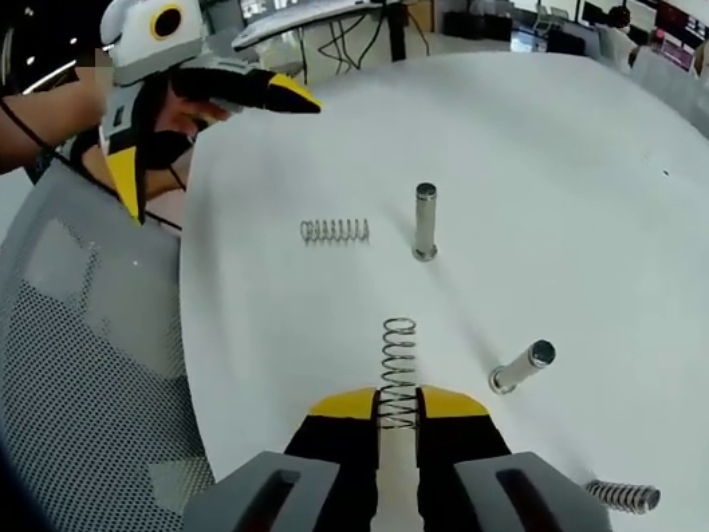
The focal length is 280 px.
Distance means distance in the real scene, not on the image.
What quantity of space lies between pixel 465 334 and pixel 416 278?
50 mm

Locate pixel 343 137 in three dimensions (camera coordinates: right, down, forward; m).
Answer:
(-0.015, -0.147, 0.303)

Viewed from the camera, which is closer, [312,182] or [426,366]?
[426,366]

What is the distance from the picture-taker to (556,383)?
127 mm

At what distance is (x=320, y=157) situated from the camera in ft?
0.939

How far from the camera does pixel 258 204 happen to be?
25.9cm

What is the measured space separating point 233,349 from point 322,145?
0.761ft

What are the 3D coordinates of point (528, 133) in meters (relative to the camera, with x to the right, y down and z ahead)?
(0.204, -0.162, 0.267)

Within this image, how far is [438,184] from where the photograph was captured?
234mm

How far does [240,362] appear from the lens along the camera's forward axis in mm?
173

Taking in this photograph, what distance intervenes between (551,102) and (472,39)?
15.571 feet

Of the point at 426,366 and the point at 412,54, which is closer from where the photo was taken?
the point at 426,366

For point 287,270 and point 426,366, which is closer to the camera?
point 426,366

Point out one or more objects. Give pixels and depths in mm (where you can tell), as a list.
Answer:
- held spring [400,353]: 160 mm
- spare spring [621,493]

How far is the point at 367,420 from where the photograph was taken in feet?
0.267

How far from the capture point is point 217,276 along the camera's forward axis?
0.218 meters

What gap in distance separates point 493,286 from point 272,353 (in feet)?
0.496

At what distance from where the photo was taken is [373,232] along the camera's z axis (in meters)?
0.214
